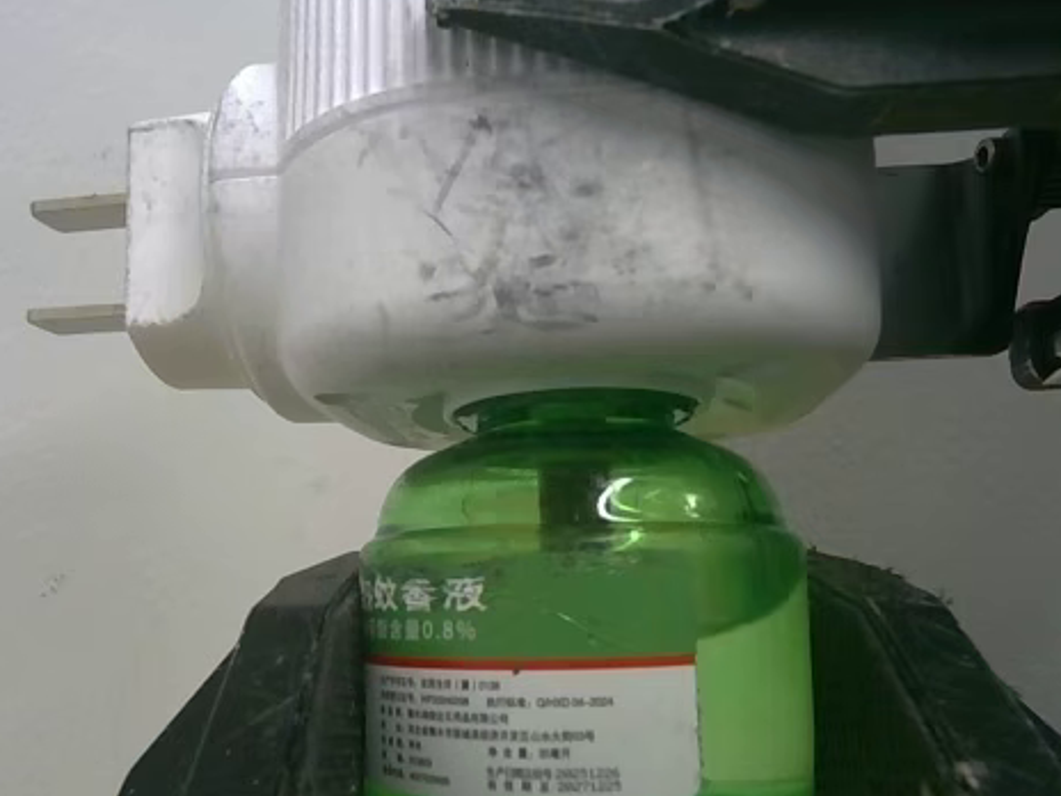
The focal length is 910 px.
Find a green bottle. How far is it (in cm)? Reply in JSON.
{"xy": [584, 646], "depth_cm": 7.0}
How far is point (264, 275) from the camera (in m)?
0.077
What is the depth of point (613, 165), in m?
0.061
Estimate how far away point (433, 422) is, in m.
0.084
